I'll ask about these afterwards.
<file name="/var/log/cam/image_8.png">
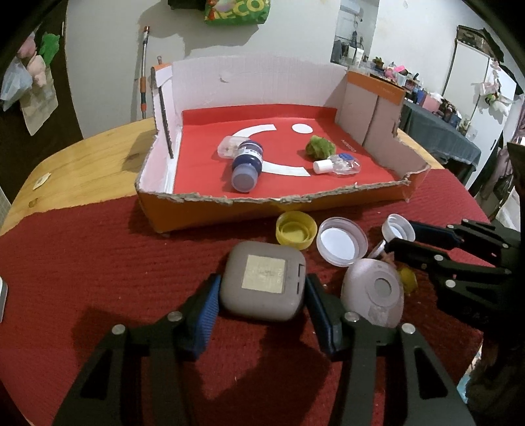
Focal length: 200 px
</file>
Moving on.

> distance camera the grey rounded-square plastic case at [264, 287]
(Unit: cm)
10.7
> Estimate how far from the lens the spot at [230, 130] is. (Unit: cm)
25.8
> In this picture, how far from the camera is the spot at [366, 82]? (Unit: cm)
21.0
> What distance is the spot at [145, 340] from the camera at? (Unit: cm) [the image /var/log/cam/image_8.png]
6.3
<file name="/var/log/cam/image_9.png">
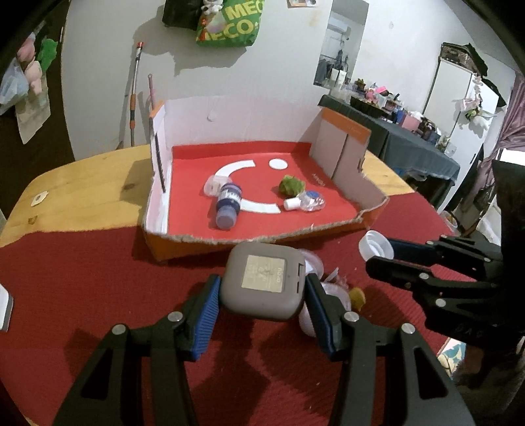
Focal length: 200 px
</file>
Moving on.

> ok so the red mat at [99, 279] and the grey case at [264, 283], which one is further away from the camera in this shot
red mat
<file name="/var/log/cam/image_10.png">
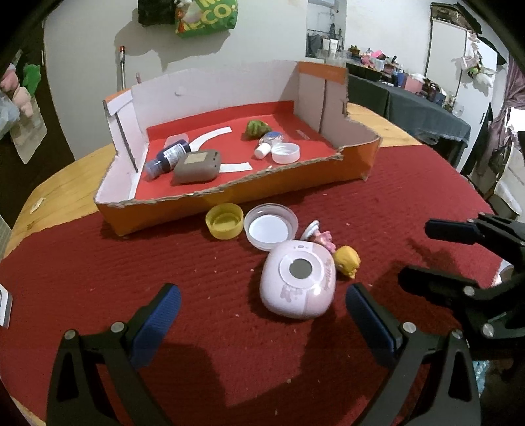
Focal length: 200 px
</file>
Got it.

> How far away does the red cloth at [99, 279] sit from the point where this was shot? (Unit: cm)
13.0
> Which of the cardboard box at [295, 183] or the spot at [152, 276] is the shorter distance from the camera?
spot at [152, 276]
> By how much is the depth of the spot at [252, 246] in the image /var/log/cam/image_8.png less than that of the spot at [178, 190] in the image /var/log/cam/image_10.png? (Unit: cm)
6.7
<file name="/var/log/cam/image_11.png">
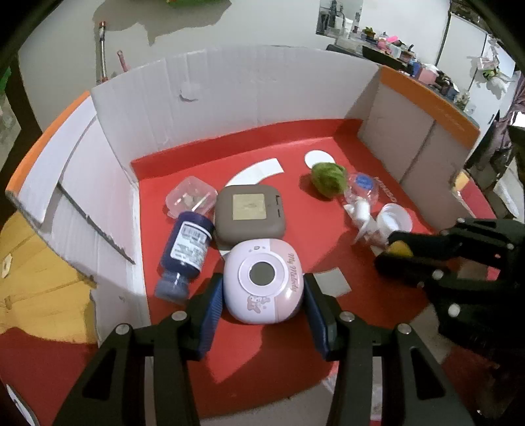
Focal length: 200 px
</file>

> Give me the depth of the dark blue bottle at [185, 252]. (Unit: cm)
11.0
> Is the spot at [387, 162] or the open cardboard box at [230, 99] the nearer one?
open cardboard box at [230, 99]
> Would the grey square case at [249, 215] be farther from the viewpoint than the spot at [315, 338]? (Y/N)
Y
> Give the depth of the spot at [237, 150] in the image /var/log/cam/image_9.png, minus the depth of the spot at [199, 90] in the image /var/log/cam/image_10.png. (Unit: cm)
8.1
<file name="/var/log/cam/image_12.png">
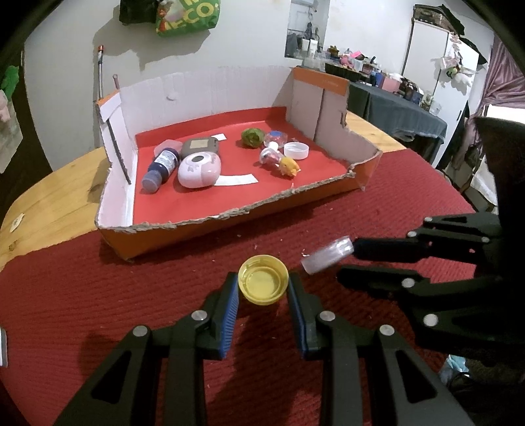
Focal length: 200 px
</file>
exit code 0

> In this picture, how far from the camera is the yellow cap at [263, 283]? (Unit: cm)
12.0
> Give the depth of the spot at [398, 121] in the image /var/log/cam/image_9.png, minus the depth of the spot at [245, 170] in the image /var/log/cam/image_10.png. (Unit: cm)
90.4
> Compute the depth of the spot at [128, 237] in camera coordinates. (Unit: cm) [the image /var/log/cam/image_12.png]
11.7
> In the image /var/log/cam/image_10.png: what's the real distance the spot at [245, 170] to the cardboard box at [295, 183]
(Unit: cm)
6.3
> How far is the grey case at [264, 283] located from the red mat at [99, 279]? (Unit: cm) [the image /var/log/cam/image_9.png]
17.6
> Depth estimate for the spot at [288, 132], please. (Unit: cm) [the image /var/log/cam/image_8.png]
26.8
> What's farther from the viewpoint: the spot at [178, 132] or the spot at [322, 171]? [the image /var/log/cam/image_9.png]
spot at [322, 171]
